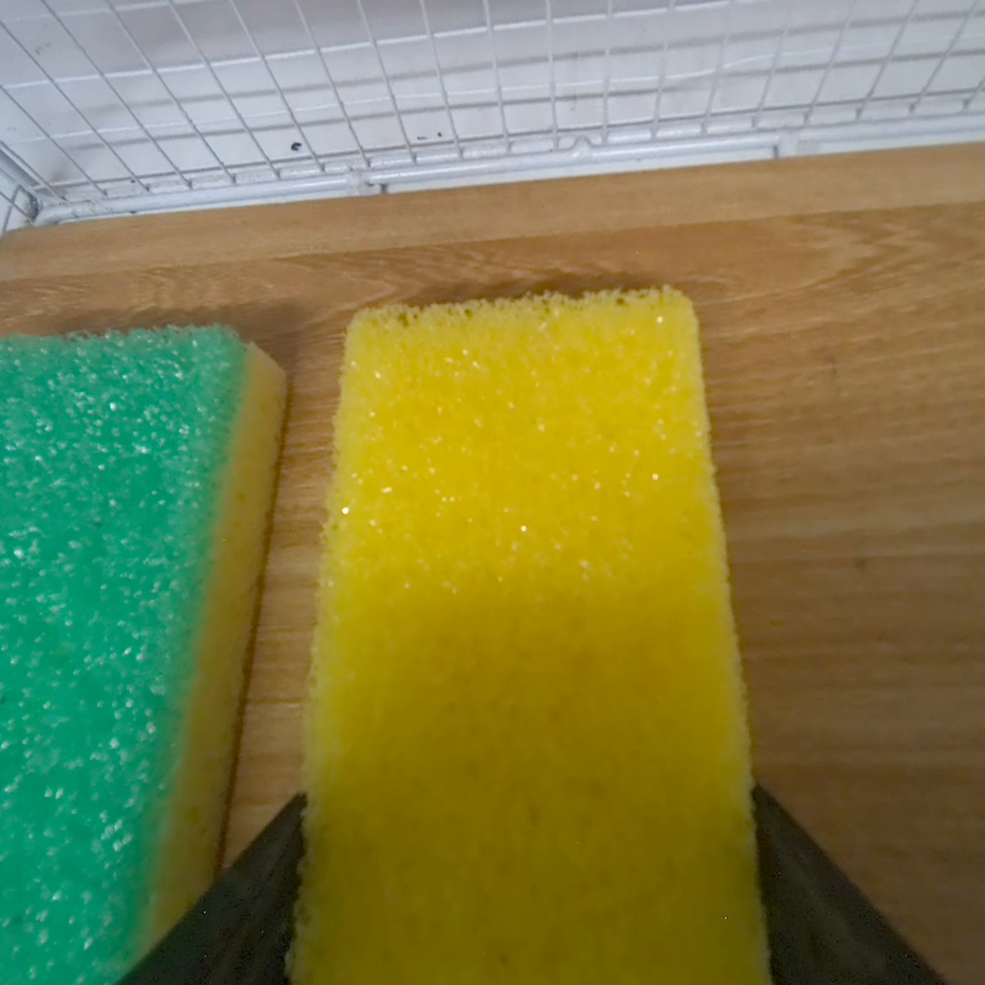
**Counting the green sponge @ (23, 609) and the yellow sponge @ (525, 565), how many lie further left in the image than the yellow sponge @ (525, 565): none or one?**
One.

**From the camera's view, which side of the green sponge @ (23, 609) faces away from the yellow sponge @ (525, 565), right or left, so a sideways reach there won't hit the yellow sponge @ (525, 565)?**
Left.

